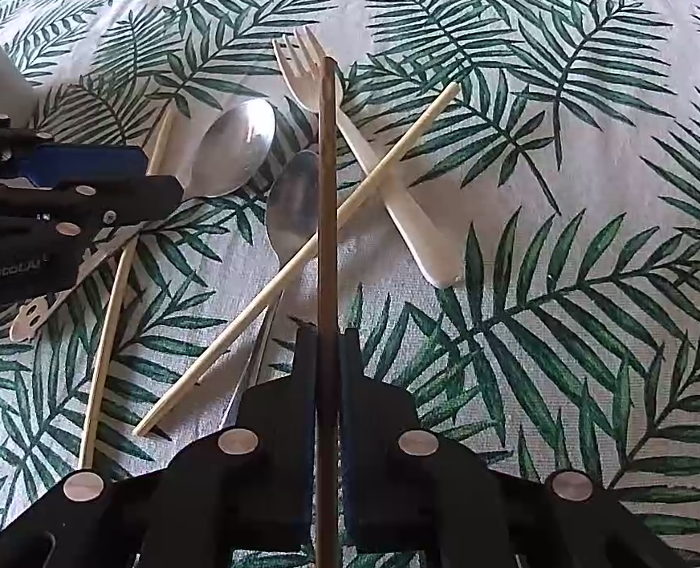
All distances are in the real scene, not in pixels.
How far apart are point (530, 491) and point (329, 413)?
0.05 m

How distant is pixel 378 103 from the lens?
22.5 centimetres

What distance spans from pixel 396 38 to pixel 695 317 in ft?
0.67

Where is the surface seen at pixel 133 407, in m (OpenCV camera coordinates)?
(-0.084, 0.051, 0.179)

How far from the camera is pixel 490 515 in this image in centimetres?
6.8

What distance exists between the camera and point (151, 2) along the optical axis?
1.039 feet

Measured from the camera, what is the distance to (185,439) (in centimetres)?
17.0

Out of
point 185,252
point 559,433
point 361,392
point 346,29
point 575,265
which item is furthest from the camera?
point 346,29

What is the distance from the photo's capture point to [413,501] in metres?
0.08

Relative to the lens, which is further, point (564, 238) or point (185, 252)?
point (185, 252)

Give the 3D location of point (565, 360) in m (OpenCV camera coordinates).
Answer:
(0.075, 0.028, 0.160)

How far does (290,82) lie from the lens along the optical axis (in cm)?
23.0

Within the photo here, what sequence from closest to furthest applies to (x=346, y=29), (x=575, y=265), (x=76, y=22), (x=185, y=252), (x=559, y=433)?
(x=559, y=433) < (x=575, y=265) < (x=185, y=252) < (x=346, y=29) < (x=76, y=22)

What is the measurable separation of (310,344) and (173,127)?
0.592ft

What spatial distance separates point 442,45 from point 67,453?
0.873 feet

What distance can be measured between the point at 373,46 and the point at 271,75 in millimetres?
58

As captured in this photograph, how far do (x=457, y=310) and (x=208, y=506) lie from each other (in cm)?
12.5

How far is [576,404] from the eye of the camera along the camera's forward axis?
0.15 metres

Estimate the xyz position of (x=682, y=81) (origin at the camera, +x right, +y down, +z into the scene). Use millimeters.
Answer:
(178, -99, 201)

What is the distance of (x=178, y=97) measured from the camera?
0.835 feet

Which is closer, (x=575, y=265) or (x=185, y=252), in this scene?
(x=575, y=265)

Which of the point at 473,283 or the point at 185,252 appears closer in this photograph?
the point at 473,283

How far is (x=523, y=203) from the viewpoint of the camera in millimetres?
189
